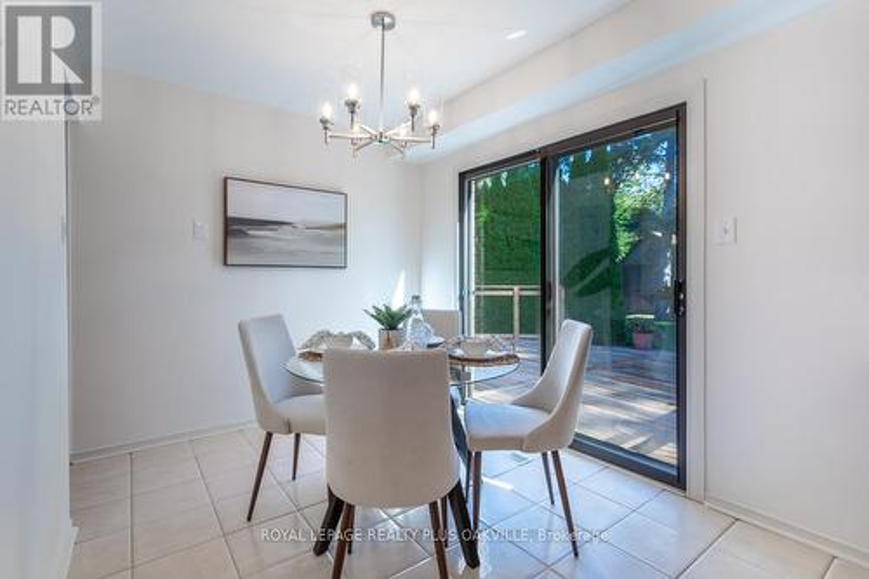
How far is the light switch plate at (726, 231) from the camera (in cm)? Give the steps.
Endpoints: (725, 217), (725, 245)
Real size ≈ 13.5 cm
Apparent size = 245 - 217 = 28 px
Focal length ≈ 420 px
Depth = focal length · real size / apparent size = 420 · 13.5 / 28 = 202.5 cm
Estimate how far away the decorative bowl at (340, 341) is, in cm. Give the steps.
Endpoints: (324, 340), (353, 340)
Real size ≈ 14.0 cm
Apparent size = 353 - 324 = 29 px
Depth = focal length · real size / apparent size = 420 · 14.0 / 29 = 202.8 cm
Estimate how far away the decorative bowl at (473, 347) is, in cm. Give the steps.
Endpoints: (460, 347), (489, 347)
Real size ≈ 13.3 cm
Apparent size = 489 - 460 = 29 px
Depth = focal length · real size / apparent size = 420 · 13.3 / 29 = 192.6 cm
